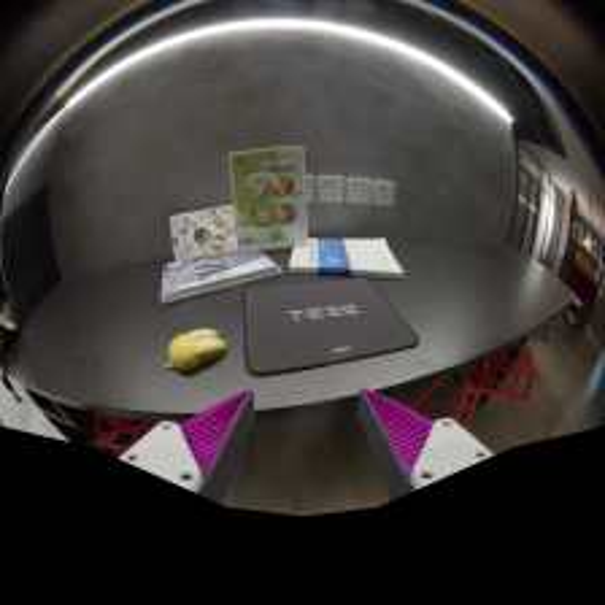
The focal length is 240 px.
From the viewpoint of this photo, the booklet located at x=347, y=257 is 64 cm away.
From the viewpoint of this photo, the yellow mouse located at x=195, y=349 is 32 cm away.
From the viewpoint of this photo, the standing card located at x=268, y=187 is 62 cm away.
From the viewpoint of this photo, point x=317, y=492 is 84 cm away.
From the viewpoint of this photo, point x=144, y=455 is 6 cm away.
From the viewpoint of this photo, the worktop located at x=460, y=338 is 39 cm away.
